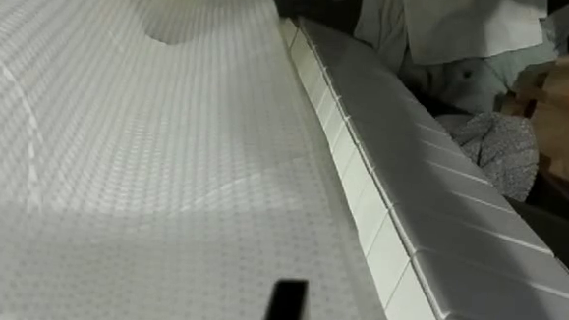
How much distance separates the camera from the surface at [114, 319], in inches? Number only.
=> 13.9
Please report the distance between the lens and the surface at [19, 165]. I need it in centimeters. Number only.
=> 43.6
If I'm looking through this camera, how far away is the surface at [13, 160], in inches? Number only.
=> 16.9
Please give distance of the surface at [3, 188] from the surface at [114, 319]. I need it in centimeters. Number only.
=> 10.3
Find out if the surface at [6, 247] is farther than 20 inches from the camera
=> no
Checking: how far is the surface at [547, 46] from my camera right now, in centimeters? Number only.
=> 78.7
